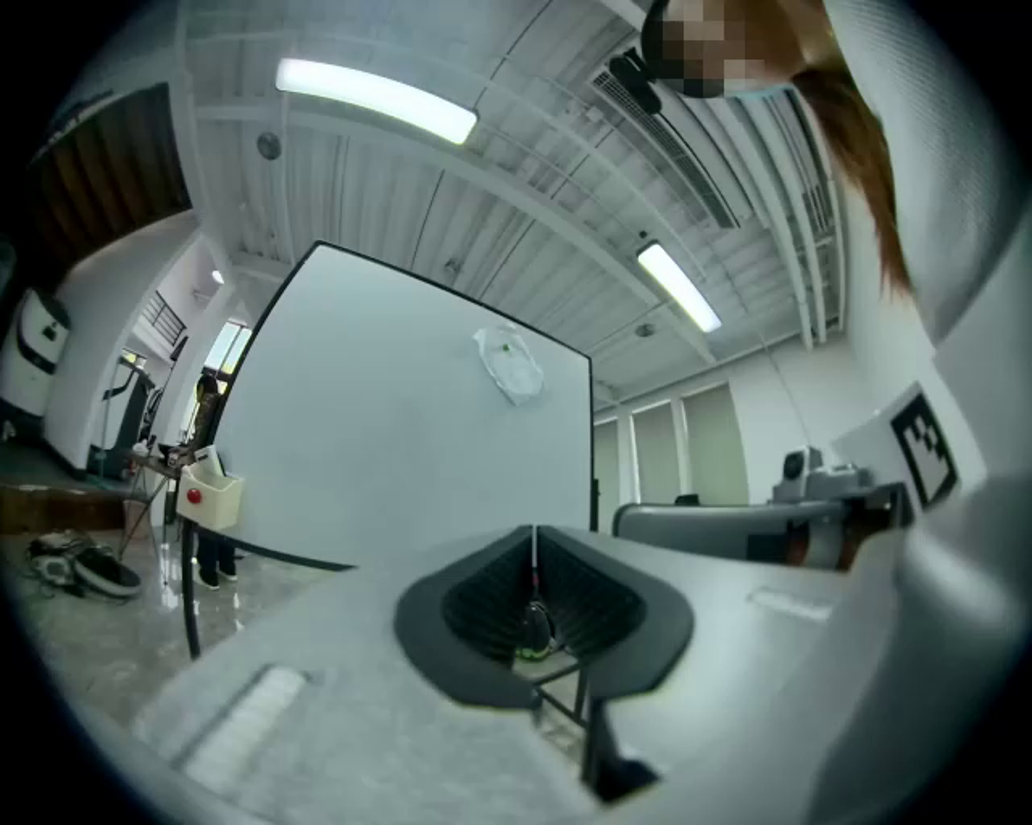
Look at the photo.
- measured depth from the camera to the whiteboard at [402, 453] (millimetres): 549
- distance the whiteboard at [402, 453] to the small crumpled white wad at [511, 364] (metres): 0.437
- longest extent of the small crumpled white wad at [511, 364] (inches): 11.0
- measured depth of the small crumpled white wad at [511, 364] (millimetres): 793
